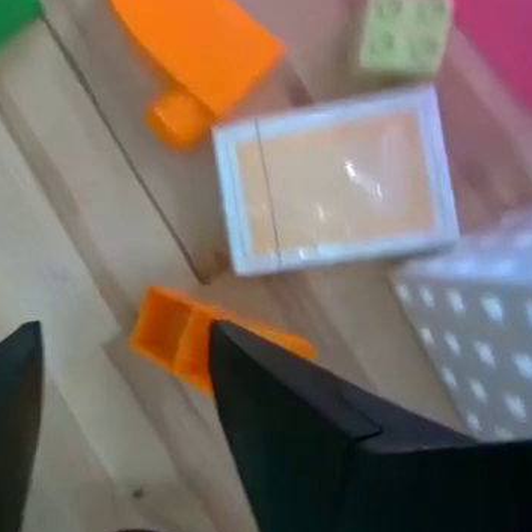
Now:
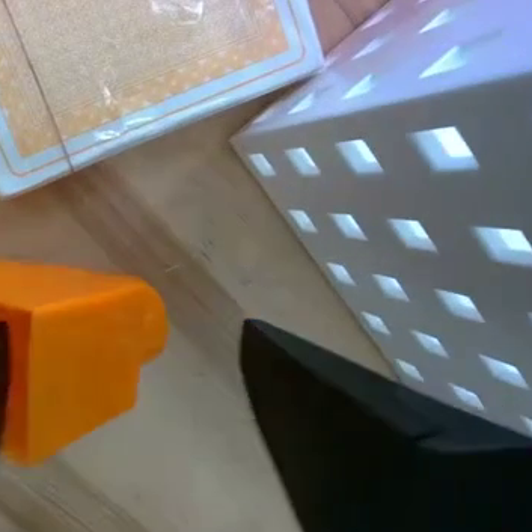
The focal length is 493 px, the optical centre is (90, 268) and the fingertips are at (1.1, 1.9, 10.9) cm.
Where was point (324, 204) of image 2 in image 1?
[441, 327]
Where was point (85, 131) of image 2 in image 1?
[294, 249]
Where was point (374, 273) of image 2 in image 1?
[468, 379]
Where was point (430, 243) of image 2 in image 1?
[493, 363]
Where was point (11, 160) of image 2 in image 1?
[247, 255]
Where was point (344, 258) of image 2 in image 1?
[452, 366]
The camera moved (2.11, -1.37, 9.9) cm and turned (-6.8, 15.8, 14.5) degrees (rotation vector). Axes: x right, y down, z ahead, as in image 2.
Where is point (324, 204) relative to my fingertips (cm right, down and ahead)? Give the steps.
In image 1: (441, 327)
Lens distortion: small
Without the rotation = (441, 327) rotated by (6.8, -15.8, -14.5) degrees = (264, 203)
Disparity in x = 264 − 324 = -60 px
Pixels from centre = 264 − 90 = 174 px
Depth = (focal length × move right − pixels from centre × move ahead) ÷ disparity = (493 × 2.11 − 174 × 9.9) ÷ (-60) = (1040.23 − 1722.6) ÷ (-60) = -682.37 ÷ (-60) = 11.4 cm
Right of the camera = (x − centre x) × depth ÷ focal length = (324 − 90) × 11.4 ÷ 493 = 5.4 cm
Down from the camera = (y − centre y) × depth ÷ focal length = (204 − 268) × 11.4 ÷ 493 = -1.5 cm
Offset = (right, down, depth) − fingertips = (5.4, -1.5, 11.4) − (1.1, 1.9, 10.9) = (4.3, -3.4, 0.5) cm
Between the fingers? no
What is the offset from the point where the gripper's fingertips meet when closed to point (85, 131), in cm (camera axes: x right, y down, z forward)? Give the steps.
In image 1: (294, 249)
Lens distortion: too large to triangulate
Estimated depth ≈ 11.8 cm
Right of the camera = (x − centre x) × depth ÷ focal length = (85 − 90) × 11.8 ÷ 493 = -0.1 cm
Down from the camera = (y − centre y) × depth ÷ focal length = (131 − 268) × 11.8 ÷ 493 = -3.3 cm
Offset = (right, down, depth) − fingertips = (-0.1, -3.3, 11.8) − (1.1, 1.9, 10.9) = (-1.2, -5.2, 0.9) cm
Between the fingers? no
